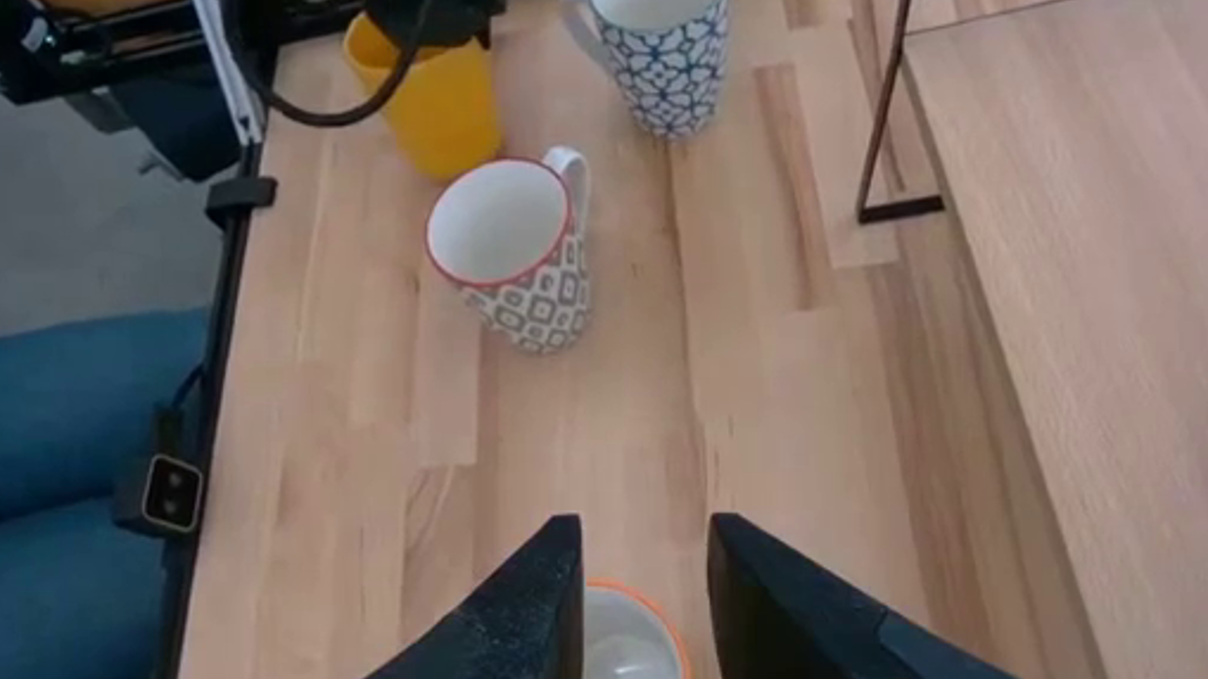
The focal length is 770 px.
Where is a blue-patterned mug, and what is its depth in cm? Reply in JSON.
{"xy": [658, 41], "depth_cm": 45.7}
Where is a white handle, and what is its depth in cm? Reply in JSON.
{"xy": [594, 48], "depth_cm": 50.2}
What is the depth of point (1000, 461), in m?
0.422
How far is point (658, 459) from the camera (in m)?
0.465
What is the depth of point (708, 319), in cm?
49.3
